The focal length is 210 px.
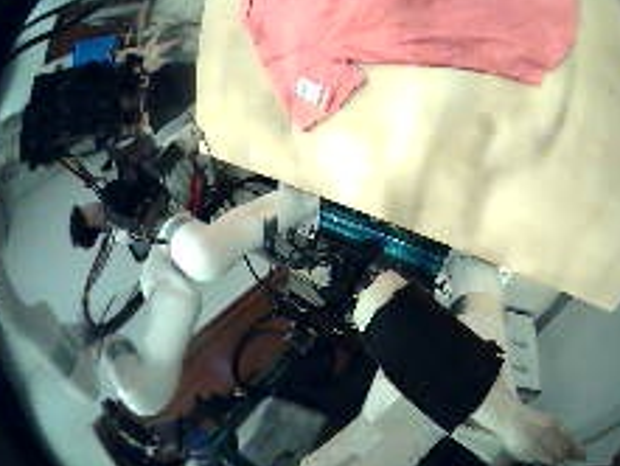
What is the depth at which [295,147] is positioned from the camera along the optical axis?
0.435 meters

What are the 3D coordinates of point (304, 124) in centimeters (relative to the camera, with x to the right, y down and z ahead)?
(-1.8, -21.3, 39.2)

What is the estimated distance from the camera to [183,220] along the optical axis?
1.229 feet

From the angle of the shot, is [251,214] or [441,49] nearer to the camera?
[441,49]

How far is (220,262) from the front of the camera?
0.368 meters

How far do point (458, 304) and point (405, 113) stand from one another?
1.030 feet

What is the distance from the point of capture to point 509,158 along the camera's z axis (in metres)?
0.203

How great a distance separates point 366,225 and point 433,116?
28.3 cm

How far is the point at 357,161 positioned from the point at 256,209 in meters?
0.223

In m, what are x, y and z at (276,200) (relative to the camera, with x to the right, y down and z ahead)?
(-0.075, -0.070, 0.468)

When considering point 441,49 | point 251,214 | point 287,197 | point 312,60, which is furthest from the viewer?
point 287,197

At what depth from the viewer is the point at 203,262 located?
1.142 feet

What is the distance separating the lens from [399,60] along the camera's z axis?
232 mm

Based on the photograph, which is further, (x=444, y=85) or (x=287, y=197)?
(x=287, y=197)

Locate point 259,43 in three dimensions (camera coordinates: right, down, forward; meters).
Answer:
(-0.132, -0.403, 0.358)

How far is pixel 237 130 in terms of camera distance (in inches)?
20.77

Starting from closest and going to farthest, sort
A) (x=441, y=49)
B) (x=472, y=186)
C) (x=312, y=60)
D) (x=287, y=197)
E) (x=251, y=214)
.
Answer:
1. (x=441, y=49)
2. (x=472, y=186)
3. (x=312, y=60)
4. (x=251, y=214)
5. (x=287, y=197)

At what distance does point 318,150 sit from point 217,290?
1.697 meters

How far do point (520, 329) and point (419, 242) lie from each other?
104.6 centimetres

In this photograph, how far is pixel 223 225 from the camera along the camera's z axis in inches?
15.27

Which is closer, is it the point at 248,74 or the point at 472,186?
the point at 472,186

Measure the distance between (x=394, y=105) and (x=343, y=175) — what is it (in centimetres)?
16.1

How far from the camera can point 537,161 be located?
6.91 inches
